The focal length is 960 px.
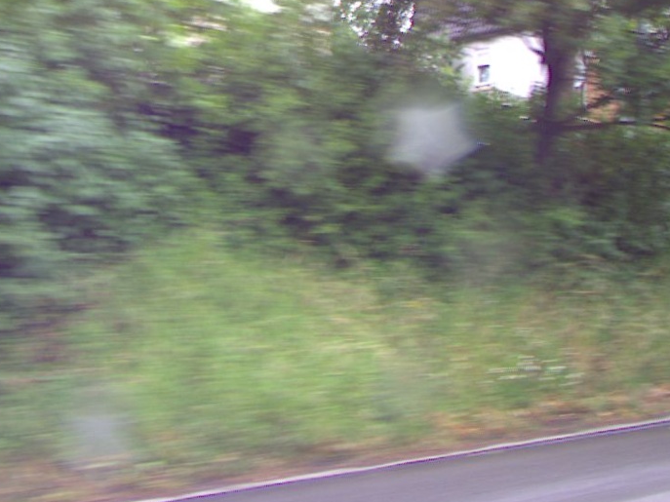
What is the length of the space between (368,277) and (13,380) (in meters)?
4.67

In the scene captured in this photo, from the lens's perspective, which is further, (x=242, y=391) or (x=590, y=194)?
(x=590, y=194)

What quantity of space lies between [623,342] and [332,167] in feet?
11.6

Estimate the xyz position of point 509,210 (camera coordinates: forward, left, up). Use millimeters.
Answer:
(12098, -1981, 472)

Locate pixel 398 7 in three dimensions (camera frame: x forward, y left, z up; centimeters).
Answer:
(1164, -70, 275)

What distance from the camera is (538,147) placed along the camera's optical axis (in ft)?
42.0

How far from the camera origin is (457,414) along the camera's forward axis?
8.51 meters

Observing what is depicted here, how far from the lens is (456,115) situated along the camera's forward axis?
1399 cm

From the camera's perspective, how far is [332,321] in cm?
902

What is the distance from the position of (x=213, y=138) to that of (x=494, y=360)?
378cm

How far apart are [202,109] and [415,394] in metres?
3.87

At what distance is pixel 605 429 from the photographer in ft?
30.4

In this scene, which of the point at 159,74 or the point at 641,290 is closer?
the point at 159,74

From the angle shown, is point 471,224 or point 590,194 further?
point 590,194

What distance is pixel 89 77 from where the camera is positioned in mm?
9040

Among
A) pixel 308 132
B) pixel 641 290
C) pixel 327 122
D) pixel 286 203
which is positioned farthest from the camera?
pixel 641 290

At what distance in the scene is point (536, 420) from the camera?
29.3 ft

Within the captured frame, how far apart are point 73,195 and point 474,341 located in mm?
4152

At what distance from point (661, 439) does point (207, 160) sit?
4.98 metres

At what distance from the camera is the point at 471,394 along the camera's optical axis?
9.00 m

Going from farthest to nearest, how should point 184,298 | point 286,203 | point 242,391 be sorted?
point 286,203 > point 184,298 > point 242,391

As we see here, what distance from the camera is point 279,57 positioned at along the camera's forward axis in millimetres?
11003

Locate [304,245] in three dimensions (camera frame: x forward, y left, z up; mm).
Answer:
(10424, 351, 61)
